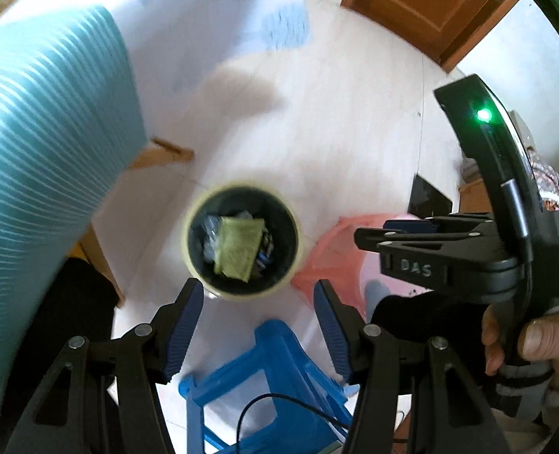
[request] Which one is more in the foreground, pixel (107,208) or pixel (203,91)? Reply in plain English.
[reply] Pixel (107,208) is in front.
[request] What's the distance to pixel (237,285) from the camera position? Use centimeters. Reply in plain English.
[reply] Roughly 56.6 cm.
[request] From the viewpoint of this shot, is pixel (439,156) under 200 cm away? Write 1 for yes and 0 for no.
[reply] 1
